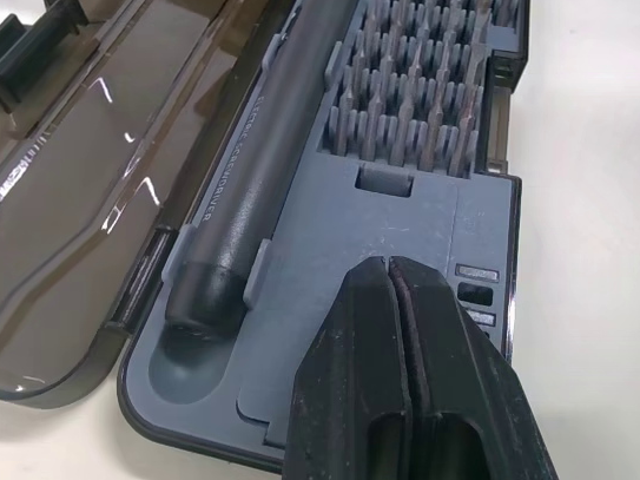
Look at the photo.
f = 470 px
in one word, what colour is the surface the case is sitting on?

white

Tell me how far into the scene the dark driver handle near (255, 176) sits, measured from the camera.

4 in

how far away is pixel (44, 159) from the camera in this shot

6 in

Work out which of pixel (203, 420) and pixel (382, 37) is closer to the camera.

Pixel (203, 420)

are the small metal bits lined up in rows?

yes, in neat rows

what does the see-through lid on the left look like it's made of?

tinted plastic

